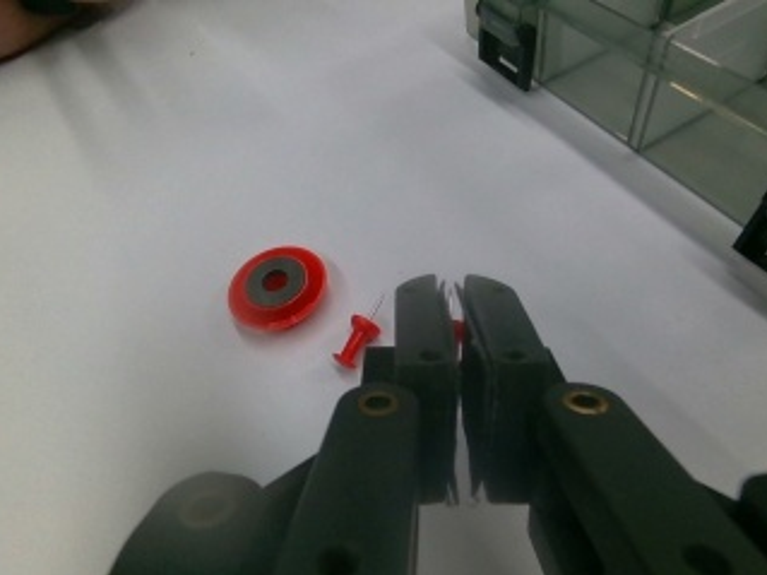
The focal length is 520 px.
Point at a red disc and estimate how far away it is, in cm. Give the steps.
Pixel: (277, 285)
Endpoints: (243, 322), (313, 252)
Span in the image = sqrt((313 - 243)^2 + (322 - 252)^2) = 99 px
Real span: about 2.8 cm
Depth = focal length * real span / span in the image = 520 * 2.8 / 99 = 14.7 cm
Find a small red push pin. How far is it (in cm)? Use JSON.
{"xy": [366, 333], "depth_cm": 14.0}
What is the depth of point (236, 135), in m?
0.208
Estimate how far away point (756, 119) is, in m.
0.123
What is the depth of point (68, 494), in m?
0.134
